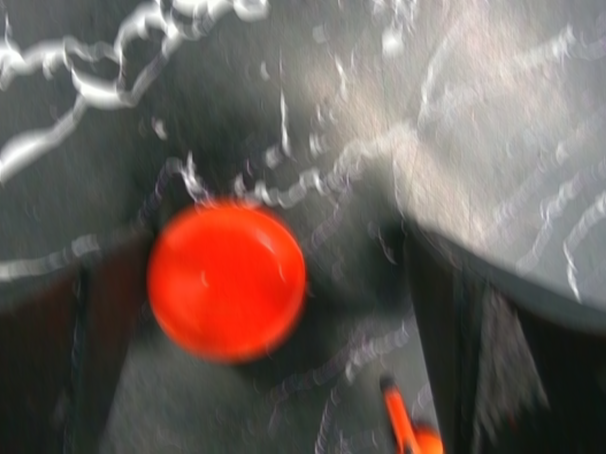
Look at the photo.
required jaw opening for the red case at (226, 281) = 48 millimeters
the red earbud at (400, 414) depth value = 154 millimeters
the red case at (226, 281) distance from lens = 133 millimeters
